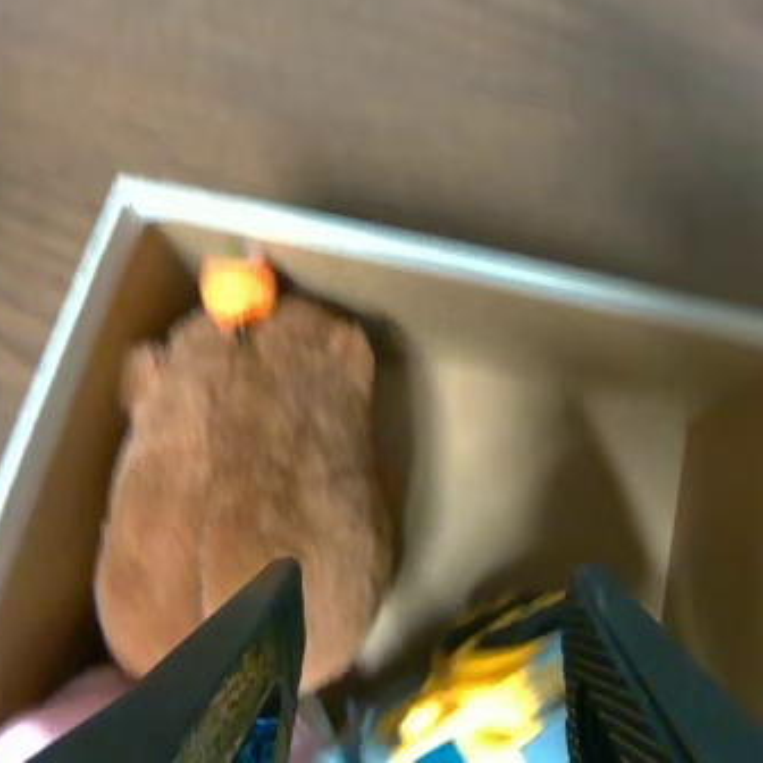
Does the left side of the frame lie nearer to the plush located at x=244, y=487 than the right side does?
yes
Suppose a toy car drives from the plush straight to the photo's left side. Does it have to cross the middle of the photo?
no
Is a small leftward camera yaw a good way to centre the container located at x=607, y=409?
no
